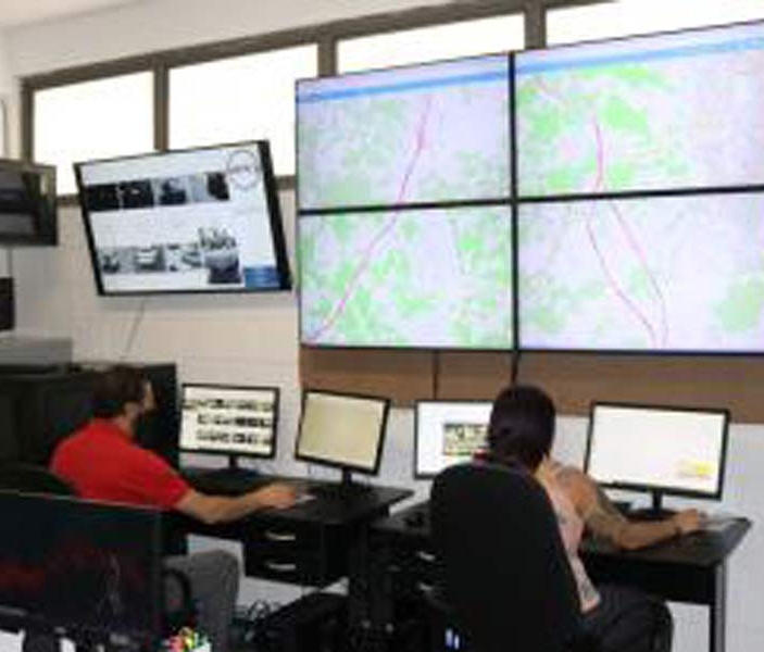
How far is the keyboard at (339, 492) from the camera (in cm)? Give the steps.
Endpoints: (306, 490), (372, 492)
Real span: about 24.7 cm
Span in the image = sqrt((372 - 306)^2 + (492 - 490)^2) = 66 px
Focal length: about 1090 px
Depth = focal length * real span / span in the image = 1090 * 24.7 / 66 = 407.9 cm
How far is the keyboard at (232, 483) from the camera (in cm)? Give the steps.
Endpoints: (182, 474), (272, 477)
Real span: about 35.8 cm
Span in the image = sqrt((272 - 182)^2 + (477 - 474)^2) = 90 px
Depth = focal length * real span / span in the image = 1090 * 35.8 / 90 = 433.6 cm
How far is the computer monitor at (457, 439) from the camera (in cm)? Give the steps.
Endpoints: (431, 400), (431, 479)
Real span: about 28.2 cm
Span in the image = 479 - 400 = 79 px
Depth = focal length * real span / span in the image = 1090 * 28.2 / 79 = 389.1 cm
